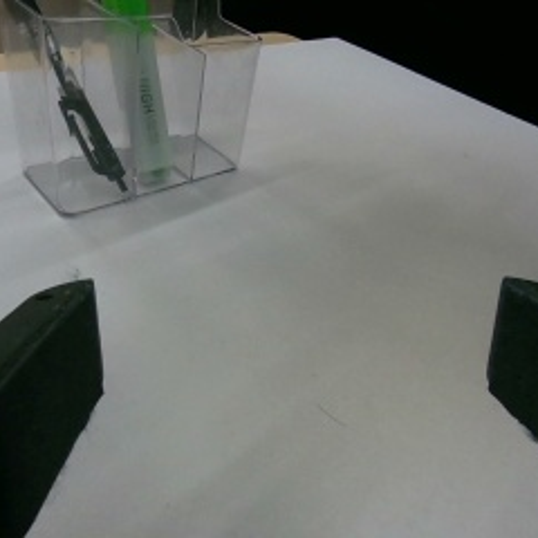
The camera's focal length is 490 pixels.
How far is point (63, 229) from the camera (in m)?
0.26
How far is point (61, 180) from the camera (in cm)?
24.9
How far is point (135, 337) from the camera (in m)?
0.21
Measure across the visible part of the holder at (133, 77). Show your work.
True span ≈ 13.1 cm
Edge pixels: (14, 107), (247, 107)
Apparent span = 247 - 14 = 233 px
